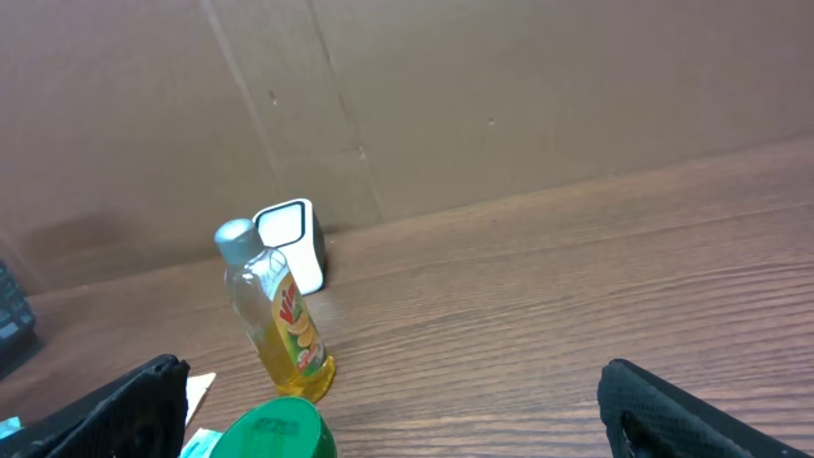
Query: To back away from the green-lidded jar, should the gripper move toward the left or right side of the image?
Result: right
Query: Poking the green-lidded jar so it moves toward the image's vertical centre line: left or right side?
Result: left
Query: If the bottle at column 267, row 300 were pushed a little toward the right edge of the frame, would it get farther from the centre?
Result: no
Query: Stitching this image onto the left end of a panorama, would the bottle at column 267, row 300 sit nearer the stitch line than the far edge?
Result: no
